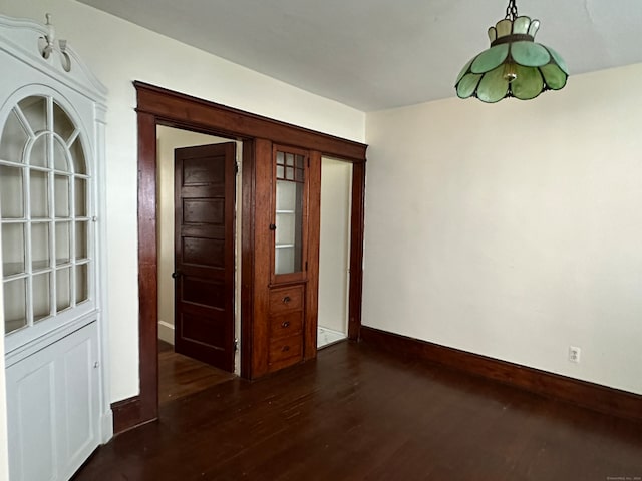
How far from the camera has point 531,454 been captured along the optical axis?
8.11 feet

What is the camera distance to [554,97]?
10.6ft

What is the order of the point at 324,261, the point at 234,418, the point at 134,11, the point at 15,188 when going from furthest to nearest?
the point at 324,261
the point at 234,418
the point at 134,11
the point at 15,188

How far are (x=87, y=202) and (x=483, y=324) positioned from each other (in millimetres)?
3339

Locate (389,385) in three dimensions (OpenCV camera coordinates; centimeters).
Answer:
(60, 126, 344)

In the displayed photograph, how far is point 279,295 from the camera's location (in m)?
3.67

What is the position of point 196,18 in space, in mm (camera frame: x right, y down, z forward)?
(-762, -1356, 2410)

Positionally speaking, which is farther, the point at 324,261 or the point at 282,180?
the point at 324,261

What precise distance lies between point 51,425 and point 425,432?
7.25 feet

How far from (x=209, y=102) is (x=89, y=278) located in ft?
4.86

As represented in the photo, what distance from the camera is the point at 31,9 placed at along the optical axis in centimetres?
208

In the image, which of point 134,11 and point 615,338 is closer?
point 134,11

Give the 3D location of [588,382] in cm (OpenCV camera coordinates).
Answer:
(212, 113, 314)

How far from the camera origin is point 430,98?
386 cm

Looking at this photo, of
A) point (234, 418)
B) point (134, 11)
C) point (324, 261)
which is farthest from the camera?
point (324, 261)

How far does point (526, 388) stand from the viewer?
3.43 m

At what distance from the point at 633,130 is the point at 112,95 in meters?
3.63

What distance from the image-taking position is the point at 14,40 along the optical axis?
1610mm

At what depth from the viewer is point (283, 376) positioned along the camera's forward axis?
3.57 metres

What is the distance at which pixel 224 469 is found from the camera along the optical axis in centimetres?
225

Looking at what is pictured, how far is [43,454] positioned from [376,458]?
1.75 meters

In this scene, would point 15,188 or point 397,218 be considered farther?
point 397,218

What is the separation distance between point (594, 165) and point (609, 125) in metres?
0.31
